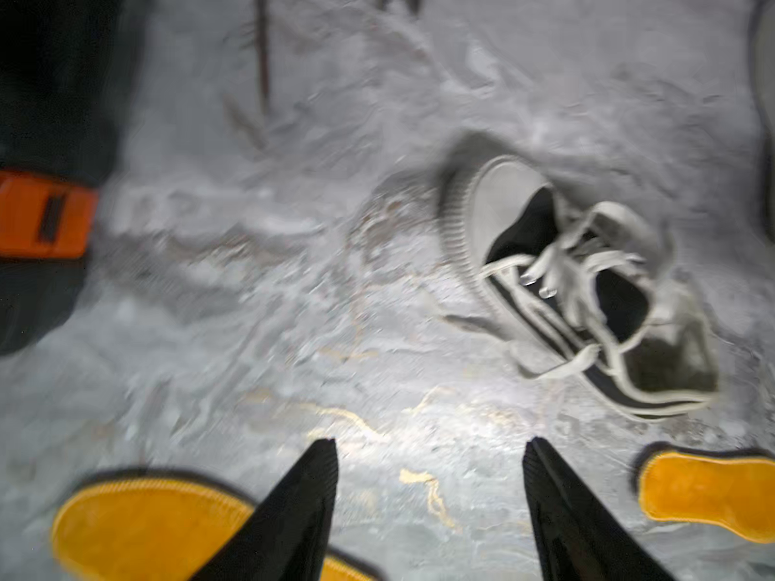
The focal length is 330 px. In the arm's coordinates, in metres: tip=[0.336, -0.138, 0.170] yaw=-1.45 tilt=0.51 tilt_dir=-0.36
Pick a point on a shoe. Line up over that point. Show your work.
Shoe: pixel (561, 267)
Where the gripper would land: (380, 341)
Gap right in the picture ≈ 0.106 m
Gap up in the picture ≈ 0.053 m
Picture right, in the arm's axes = (cos(yaw), sin(yaw)) = (cos(-1.45), sin(-1.45)) = (0.121, -0.993)
Picture up, in the arm's axes = (-sin(yaw), cos(yaw)) = (0.993, 0.121)
Move = gap right · picture right + gap up · picture up = 0.106 · (0.121, -0.993) + 0.053 · (0.993, 0.121) = (0.065, -0.099) m
Goal = tip + move = (0.336, -0.138) + (0.065, -0.099) = (0.401, -0.237) m
Distance to move = √(0.065² + (-0.099)²) = 0.118 m
Lined up to begin with (within 0.02 m)? 0.118 ≥ 0.02, so no
